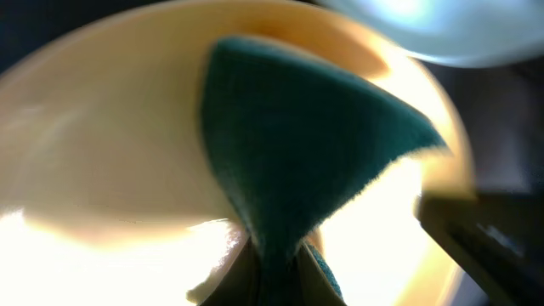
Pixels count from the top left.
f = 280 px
pixel of the yellow plate: (101, 153)
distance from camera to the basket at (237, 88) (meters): Not in view
